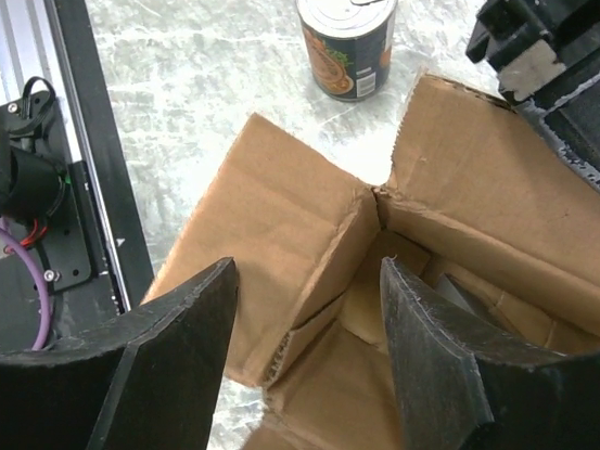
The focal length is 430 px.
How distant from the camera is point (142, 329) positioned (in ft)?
0.284

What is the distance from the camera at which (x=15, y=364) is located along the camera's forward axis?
0.046 meters

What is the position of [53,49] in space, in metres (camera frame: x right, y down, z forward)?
(-0.259, -0.185, 0.454)

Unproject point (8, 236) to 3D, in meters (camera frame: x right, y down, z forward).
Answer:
(-0.267, 0.011, 0.401)

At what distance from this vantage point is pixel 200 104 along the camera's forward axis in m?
0.421

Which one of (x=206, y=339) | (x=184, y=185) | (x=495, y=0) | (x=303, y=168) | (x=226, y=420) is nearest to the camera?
(x=495, y=0)

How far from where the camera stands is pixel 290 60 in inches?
16.25

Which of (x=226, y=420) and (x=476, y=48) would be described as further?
(x=226, y=420)

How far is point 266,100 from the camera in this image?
0.410m

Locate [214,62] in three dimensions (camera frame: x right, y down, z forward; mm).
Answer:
(-85, -162, 425)

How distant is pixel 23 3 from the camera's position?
46.6 centimetres

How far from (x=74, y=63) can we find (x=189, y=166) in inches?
6.92

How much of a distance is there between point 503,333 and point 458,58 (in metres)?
0.370

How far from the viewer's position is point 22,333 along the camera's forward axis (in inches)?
16.05

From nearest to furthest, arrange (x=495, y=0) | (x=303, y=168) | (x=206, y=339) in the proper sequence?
(x=495, y=0) < (x=206, y=339) < (x=303, y=168)

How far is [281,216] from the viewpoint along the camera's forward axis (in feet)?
0.498

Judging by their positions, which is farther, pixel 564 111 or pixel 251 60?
pixel 251 60

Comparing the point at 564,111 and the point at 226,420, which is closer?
the point at 564,111

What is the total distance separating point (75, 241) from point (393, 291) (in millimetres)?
372

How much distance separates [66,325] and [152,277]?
9.0 centimetres

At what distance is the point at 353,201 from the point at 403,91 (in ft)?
0.910

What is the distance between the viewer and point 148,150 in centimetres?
42.2

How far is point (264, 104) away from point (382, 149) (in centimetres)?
12.2
